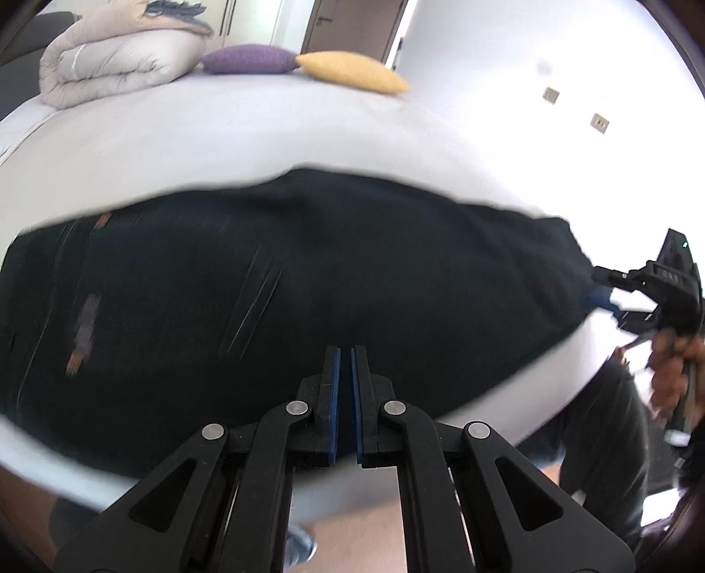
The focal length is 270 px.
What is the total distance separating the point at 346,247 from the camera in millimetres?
196

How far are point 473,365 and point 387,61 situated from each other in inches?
140.46

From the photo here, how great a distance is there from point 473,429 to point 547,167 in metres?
1.731

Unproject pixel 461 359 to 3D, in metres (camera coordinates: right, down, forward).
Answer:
(0.070, 0.046, 0.156)

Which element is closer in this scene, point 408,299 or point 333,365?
point 333,365

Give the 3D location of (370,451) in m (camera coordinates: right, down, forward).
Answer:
(0.006, 0.043, 0.061)

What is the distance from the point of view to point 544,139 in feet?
3.773

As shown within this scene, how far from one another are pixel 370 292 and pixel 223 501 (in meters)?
0.144

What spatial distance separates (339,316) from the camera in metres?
0.161

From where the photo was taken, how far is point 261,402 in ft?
0.399

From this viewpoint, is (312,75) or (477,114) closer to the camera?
(312,75)

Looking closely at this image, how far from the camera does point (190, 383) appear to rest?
0.384ft

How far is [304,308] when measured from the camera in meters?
0.159

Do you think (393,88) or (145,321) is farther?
(393,88)

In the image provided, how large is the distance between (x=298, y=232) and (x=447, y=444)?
16.7 cm

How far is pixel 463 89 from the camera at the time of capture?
5.469 feet

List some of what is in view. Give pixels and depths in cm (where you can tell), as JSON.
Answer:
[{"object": "rolled beige duvet", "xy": [115, 52]}, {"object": "black pants", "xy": [309, 272], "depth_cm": 17.4}, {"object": "purple pillow", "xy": [250, 60], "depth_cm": 74.4}, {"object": "white bed", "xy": [264, 140]}, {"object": "yellow pillow", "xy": [352, 73], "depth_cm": 79.1}]

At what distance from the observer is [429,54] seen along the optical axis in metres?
1.922
